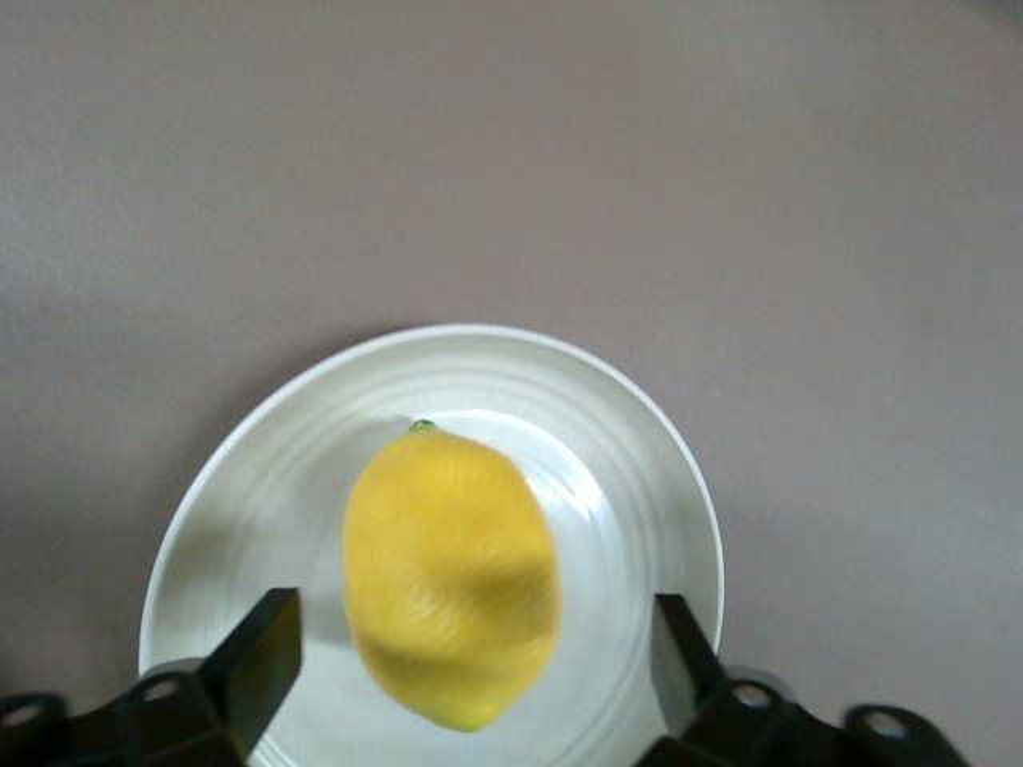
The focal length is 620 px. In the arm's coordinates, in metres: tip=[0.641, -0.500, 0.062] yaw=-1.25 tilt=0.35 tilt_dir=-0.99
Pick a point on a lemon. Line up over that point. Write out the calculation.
Lemon: at (453, 600)
Going straight down, the gripper lands at: (477, 624)
Error right in the image ≈ -0.009 m
Error up in the image ≈ 0.010 m
Image right, in the arm's axes = (cos(yaw), sin(yaw)) = (cos(-1.25), sin(-1.25)) = (0.315, -0.949)
Image up, in the arm's axes = (-sin(yaw), cos(yaw)) = (0.949, 0.315)
Move = error right × image right + error up × image up = -0.009 × (0.315, -0.949) + 0.010 × (0.949, 0.315) = (0.007, 0.012) m
Target = tip + move = (0.641, -0.500) + (0.007, 0.012) = (0.648, -0.488) m
Length of the move = √(0.007² + 0.012²) = 0.014 m
Already lined up (within 0.02 m)? 0.014 < 0.02, so yes
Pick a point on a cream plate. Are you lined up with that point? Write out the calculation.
Cream plate: at (613, 475)
Going straight down, the gripper lands at: (477, 624)
Error right in the image ≈ 0.067 m
Error up in the image ≈ 0.029 m
Image right, in the arm's axes = (cos(yaw), sin(yaw)) = (cos(-1.25), sin(-1.25)) = (0.315, -0.949)
Image up, in the arm's axes = (-sin(yaw), cos(yaw)) = (0.949, 0.315)
Move = error right × image right + error up × image up = 0.067 × (0.315, -0.949) + 0.029 × (0.949, 0.315) = (0.049, -0.054) m
Target = tip + move = (0.641, -0.500) + (0.049, -0.054) = (0.690, -0.554) m
Length of the move = √(0.049² + (-0.054)²) = 0.073 m
Lined up (within 0.02 m)? 0.073 ≥ 0.02, so no
